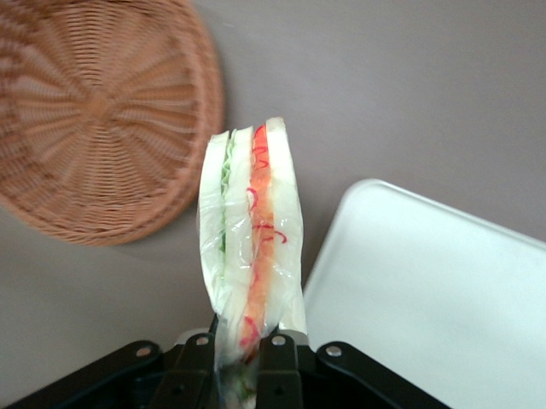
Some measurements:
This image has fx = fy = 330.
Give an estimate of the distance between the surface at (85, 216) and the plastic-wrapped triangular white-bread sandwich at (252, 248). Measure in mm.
301 mm.
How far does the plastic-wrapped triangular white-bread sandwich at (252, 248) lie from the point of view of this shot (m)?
0.152 m.
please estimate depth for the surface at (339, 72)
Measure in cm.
35.1 cm.
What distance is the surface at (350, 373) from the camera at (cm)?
9.8 cm.
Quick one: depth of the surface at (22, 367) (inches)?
18.1 in.
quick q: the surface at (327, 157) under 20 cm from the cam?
No.
